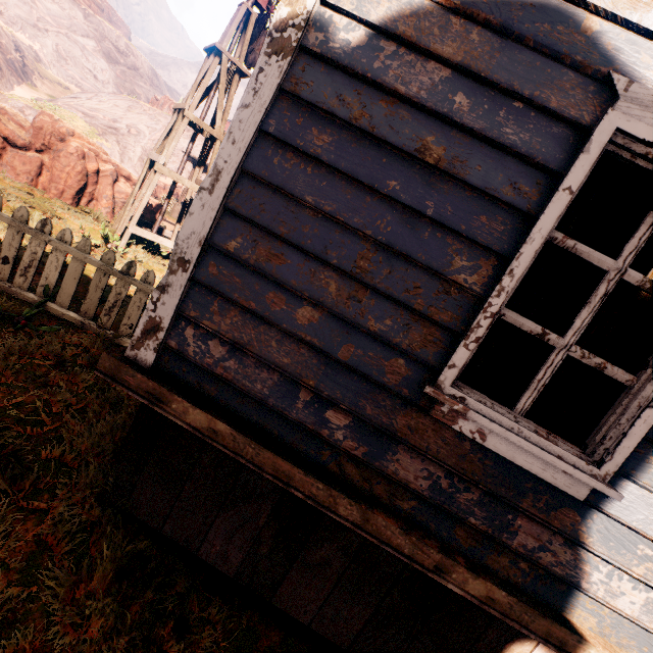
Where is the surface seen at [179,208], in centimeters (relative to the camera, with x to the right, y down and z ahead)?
(-871, -696, 1930)

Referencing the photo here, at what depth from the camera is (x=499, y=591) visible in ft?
5.48

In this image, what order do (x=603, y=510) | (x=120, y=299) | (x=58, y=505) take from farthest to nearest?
(x=120, y=299) → (x=58, y=505) → (x=603, y=510)

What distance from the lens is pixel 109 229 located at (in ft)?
30.4

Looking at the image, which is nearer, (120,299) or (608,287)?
(608,287)

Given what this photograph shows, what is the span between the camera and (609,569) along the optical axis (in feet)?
5.54

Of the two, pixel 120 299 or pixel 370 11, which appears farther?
pixel 120 299

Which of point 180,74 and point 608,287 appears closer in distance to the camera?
point 608,287

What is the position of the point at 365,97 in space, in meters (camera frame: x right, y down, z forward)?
(0.19, -1.12, 1.59)

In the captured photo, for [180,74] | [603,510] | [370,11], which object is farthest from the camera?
[180,74]

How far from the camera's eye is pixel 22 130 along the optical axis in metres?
9.04

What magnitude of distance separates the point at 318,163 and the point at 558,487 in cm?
201

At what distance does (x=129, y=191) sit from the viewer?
10570mm

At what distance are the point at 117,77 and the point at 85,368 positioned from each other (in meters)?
76.3

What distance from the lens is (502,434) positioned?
158 cm

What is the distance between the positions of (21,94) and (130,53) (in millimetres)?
33067

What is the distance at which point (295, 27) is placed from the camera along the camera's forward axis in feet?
5.15

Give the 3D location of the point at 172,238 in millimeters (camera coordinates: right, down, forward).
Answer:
(-4762, -2737, 10125)

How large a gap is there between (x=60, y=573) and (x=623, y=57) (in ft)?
12.0

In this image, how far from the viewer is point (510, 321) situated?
1662mm

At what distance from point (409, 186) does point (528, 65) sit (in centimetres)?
71

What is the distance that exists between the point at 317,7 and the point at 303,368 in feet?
5.86

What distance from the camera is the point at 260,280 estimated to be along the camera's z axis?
1773mm
